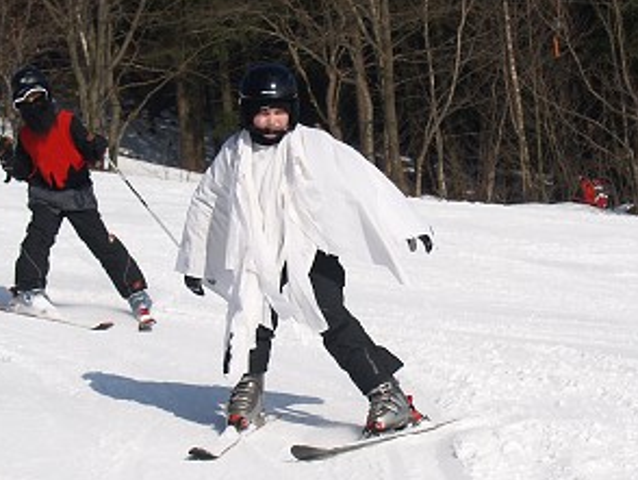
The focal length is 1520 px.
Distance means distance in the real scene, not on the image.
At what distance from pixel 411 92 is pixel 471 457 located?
102 feet

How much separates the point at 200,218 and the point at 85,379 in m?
1.67

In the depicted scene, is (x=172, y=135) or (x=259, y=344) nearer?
(x=259, y=344)

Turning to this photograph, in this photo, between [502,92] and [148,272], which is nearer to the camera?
[148,272]

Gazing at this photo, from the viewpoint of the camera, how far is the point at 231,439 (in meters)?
7.08

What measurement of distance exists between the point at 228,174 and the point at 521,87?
2930 cm

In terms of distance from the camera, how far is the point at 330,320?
23.6 feet

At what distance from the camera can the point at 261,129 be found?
711cm

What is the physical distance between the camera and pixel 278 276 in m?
7.14

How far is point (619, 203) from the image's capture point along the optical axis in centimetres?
3463

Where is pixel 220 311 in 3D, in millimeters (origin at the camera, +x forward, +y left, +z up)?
(10827, 704, -512)

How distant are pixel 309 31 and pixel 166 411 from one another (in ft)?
88.0

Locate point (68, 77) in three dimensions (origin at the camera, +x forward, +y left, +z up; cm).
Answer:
(3926, 643, 417)

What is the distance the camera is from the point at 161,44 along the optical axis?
37.4 metres

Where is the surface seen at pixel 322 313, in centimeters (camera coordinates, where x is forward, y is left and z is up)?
(715, -2, -35)

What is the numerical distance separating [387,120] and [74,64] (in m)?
7.48

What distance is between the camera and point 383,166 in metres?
35.1

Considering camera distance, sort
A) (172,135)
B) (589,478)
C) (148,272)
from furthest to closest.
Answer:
(172,135) > (148,272) > (589,478)

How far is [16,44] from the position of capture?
34.6m

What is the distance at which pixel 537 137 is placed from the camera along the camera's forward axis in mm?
35567

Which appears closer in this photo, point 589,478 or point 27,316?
point 589,478

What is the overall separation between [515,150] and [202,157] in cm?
1018

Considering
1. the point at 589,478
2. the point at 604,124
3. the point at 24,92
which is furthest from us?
the point at 604,124
